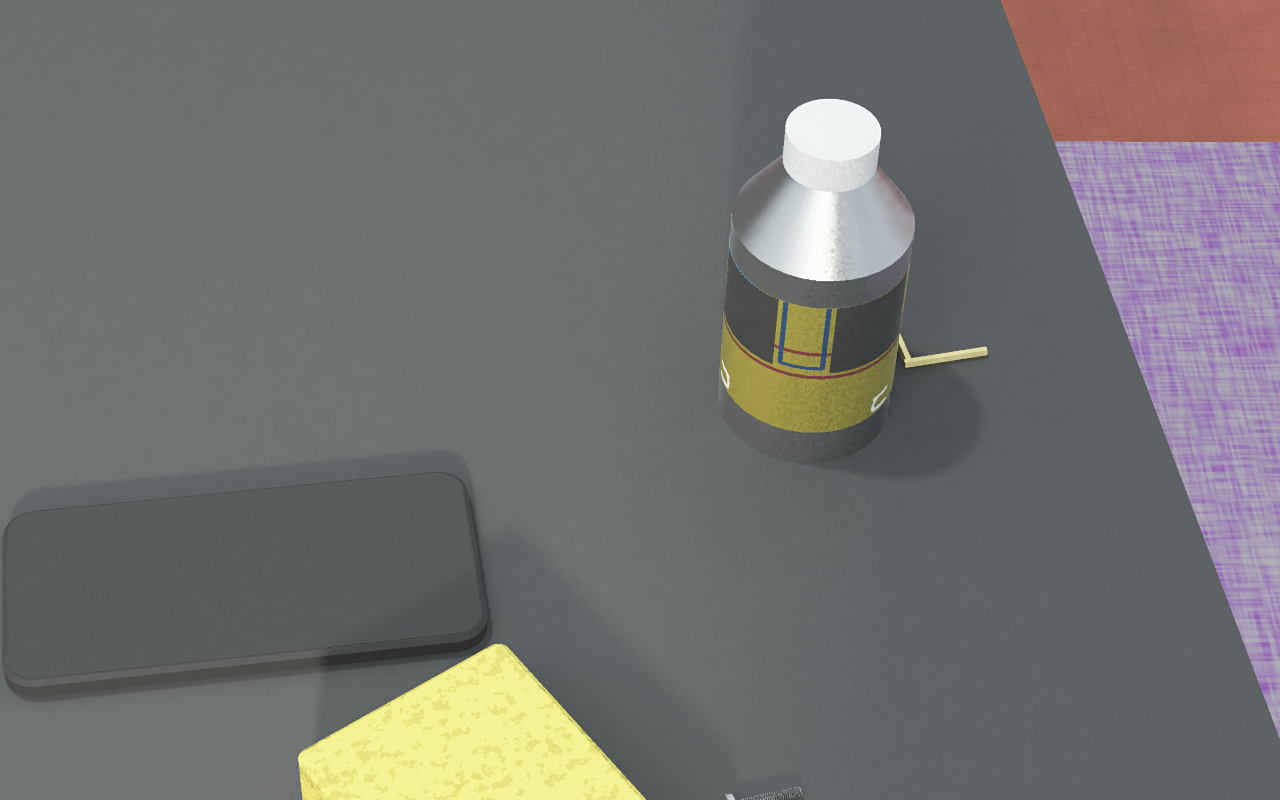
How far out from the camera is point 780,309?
0.85 metres

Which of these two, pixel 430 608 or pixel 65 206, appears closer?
pixel 430 608

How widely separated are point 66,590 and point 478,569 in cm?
13.0

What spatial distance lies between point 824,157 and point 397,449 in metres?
0.18

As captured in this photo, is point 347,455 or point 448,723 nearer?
point 448,723

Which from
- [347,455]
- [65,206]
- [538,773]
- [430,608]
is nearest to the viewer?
[538,773]

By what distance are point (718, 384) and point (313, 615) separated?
170mm

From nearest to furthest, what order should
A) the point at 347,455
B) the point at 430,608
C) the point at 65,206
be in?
the point at 430,608, the point at 347,455, the point at 65,206

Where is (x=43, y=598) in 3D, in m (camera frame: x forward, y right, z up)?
(0.832, -0.188, -0.063)

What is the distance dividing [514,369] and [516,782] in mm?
206

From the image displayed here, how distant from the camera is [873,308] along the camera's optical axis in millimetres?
849

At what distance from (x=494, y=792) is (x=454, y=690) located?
38 mm

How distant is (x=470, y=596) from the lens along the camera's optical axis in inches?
33.01

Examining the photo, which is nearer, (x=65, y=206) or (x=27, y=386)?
(x=27, y=386)

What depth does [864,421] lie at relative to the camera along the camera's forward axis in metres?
0.89

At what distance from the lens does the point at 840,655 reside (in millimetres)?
837

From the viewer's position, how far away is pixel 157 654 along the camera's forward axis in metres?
0.82

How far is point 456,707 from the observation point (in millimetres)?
771

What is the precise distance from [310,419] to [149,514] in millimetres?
71

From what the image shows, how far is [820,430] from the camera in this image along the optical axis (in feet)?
2.90

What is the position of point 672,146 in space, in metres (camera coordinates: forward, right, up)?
(1.007, 0.012, 0.097)

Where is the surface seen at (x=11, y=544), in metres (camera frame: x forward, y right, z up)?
(0.847, -0.202, -0.046)

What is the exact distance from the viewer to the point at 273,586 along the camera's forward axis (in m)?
0.84
